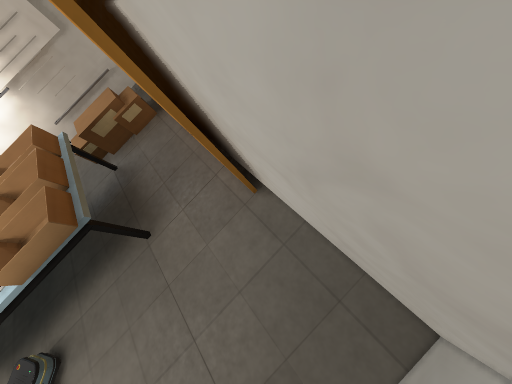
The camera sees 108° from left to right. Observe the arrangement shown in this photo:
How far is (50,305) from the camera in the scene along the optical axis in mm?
2561

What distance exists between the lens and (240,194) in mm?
2090

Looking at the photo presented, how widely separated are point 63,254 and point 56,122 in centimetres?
316.9

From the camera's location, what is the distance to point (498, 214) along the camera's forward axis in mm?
186

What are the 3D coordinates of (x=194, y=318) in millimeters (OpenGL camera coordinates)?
(-587, -1207, -1774)

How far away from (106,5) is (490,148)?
125.8 centimetres

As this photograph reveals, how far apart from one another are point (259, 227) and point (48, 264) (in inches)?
77.35

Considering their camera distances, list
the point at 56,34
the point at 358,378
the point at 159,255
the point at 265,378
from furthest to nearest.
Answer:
the point at 56,34 → the point at 159,255 → the point at 265,378 → the point at 358,378

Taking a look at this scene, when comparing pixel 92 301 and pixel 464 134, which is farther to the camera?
pixel 92 301

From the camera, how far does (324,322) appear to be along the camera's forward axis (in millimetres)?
1405

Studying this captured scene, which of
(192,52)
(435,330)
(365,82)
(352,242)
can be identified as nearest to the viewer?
(365,82)

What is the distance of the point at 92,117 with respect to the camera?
297.3cm

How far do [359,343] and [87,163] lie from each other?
4.909m

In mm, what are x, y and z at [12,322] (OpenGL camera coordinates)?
(-3565, -1911, -2723)

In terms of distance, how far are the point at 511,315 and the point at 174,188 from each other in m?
2.685

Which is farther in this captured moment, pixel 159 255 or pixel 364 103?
pixel 159 255

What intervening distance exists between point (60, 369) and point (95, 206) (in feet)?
6.675

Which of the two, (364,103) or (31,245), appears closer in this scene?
(364,103)

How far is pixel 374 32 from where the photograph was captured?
0.465 ft

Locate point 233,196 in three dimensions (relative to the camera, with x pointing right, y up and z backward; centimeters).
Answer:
(-25.6, -5.1, -211.5)

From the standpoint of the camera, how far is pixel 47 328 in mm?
2425

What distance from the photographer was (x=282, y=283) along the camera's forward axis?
1.607 metres

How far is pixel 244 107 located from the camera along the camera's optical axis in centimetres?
49.9
